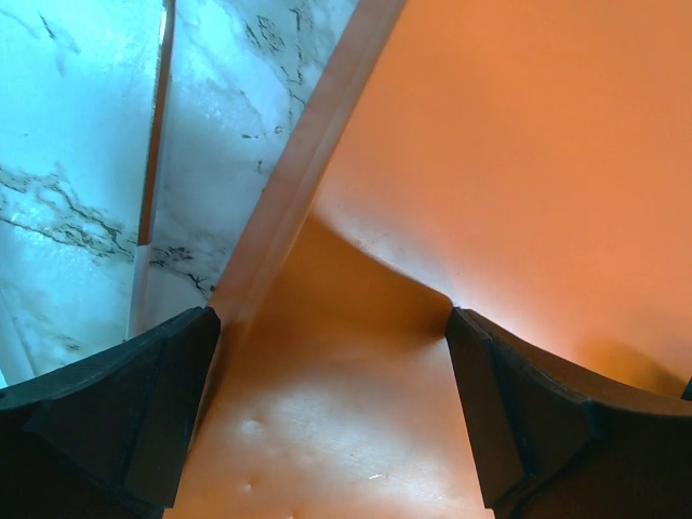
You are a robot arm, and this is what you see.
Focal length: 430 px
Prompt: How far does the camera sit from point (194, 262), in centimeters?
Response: Roughly 18.3 cm.

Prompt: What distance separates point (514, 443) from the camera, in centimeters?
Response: I'd estimate 9.3 cm.

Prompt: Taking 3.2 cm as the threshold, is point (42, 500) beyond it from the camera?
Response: yes

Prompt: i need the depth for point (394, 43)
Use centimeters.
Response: The camera is 12.1 cm from point (394, 43).

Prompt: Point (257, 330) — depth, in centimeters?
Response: About 12.9 cm.

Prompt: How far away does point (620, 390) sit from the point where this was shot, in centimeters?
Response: It's 7.6 cm away.

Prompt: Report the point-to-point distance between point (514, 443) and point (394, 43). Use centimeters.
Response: That's roughly 11.0 cm.

